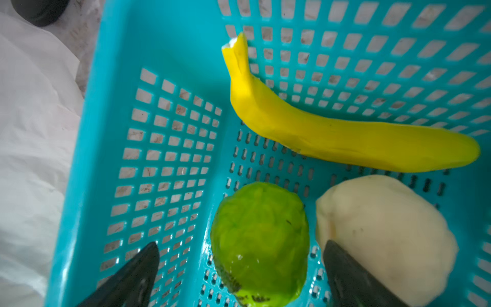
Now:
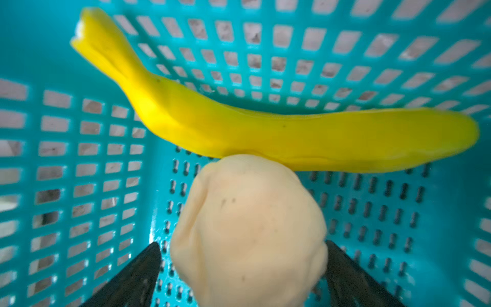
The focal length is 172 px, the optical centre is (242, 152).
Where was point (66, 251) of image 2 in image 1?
[153, 199]
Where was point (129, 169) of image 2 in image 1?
[194, 147]
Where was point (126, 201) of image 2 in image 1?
[190, 172]
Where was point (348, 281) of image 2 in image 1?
on the gripper
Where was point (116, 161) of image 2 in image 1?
[190, 139]
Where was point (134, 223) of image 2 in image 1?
[191, 192]
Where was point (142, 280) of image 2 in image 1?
on the gripper
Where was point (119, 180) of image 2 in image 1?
[189, 154]
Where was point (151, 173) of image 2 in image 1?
[208, 154]
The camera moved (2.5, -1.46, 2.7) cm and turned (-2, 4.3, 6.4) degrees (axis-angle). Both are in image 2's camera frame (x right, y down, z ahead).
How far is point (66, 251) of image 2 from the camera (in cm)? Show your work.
In image 1: (153, 199)
Lens distortion: small, but non-square pixels can throw off triangulation
Estimated depth ~ 9.1 cm
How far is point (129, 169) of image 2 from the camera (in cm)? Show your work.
In image 1: (194, 147)
Lens distortion: small
With the camera's turn undone = (194, 147) rotated by (2, -4.3, -6.4) degrees = (179, 147)
Parallax in x = 179 - 129 = 50 px
Pixels from centre = 179 - 242 = -63 px
Depth = (focal length * move right - pixels from centre * move ahead) / parallax = (172 * 2.5 - (-63) * 2.7) / 50 = (430 - (-170.1)) / 50 = 600.1 / 50 = 12.0 cm
